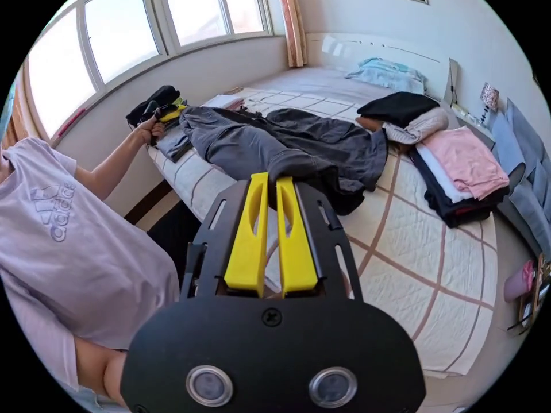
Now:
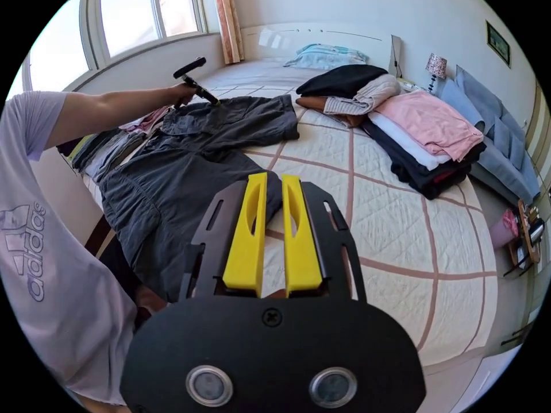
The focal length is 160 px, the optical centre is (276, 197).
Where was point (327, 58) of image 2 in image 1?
[387, 76]
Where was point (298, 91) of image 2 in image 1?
[358, 111]
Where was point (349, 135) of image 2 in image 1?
[396, 160]
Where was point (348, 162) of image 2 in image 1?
[390, 183]
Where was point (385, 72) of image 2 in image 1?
[437, 105]
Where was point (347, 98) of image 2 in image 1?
[400, 127]
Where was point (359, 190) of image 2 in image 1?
[394, 207]
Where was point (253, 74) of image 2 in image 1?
[317, 83]
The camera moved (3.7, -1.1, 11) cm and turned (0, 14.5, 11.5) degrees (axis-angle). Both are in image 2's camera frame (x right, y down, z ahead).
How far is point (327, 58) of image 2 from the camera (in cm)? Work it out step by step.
Match in image 1: (387, 76)
Lens distortion: too large to triangulate
Estimated depth: about 114.9 cm
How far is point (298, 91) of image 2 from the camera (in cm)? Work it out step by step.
Match in image 1: (358, 111)
Lens distortion: too large to triangulate
Estimated depth: about 55.2 cm
